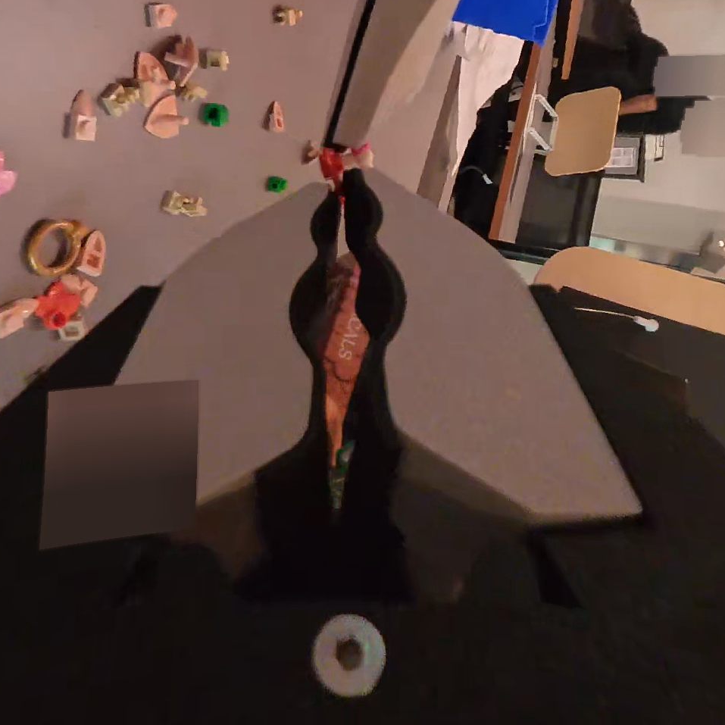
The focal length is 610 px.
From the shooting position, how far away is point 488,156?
198.9cm

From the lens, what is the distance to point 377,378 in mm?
81

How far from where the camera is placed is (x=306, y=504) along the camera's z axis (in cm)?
8.0

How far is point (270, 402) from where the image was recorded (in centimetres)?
7.8

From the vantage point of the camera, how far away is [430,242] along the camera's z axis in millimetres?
102

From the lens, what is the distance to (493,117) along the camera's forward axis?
2035mm

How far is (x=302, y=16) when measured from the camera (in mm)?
294

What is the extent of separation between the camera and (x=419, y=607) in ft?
0.191

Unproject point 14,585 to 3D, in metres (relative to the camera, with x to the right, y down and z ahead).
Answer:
(-0.033, 0.020, 0.063)

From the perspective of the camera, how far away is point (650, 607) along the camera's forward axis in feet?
0.206
